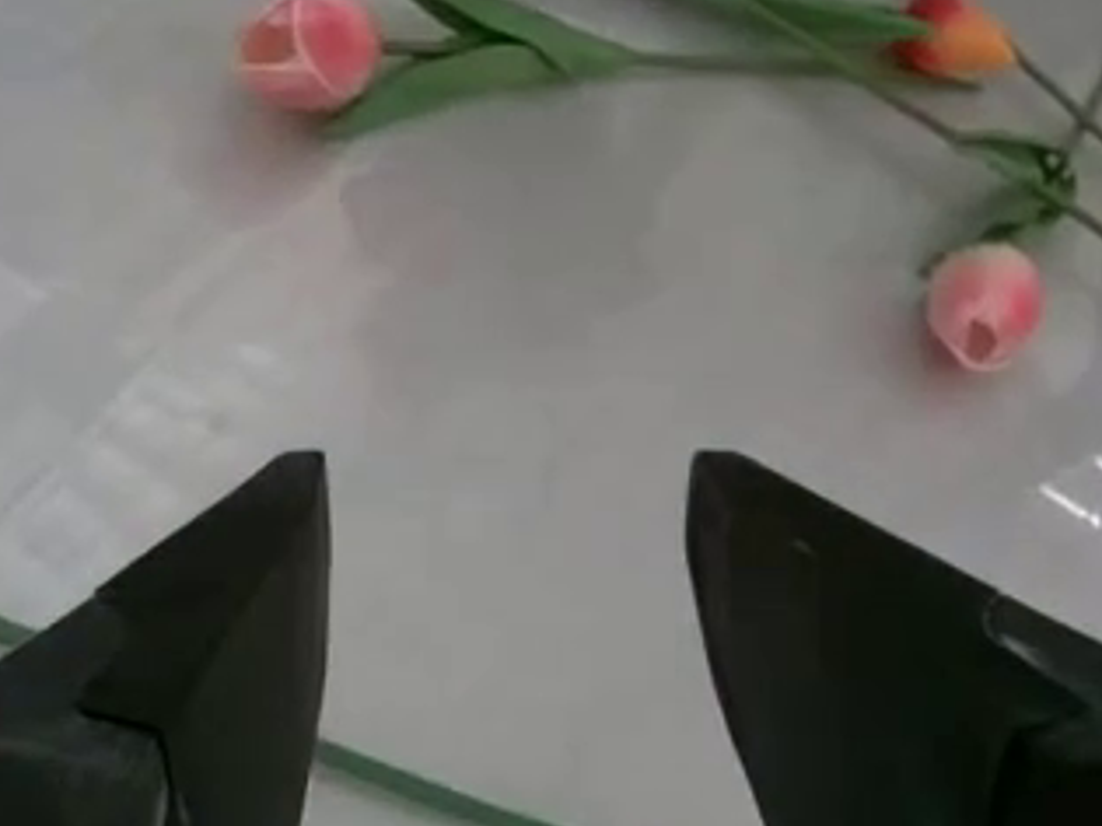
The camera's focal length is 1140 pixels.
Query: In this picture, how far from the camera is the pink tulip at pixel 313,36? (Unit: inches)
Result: 11.1 in
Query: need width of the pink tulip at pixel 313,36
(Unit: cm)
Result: 3.5 cm
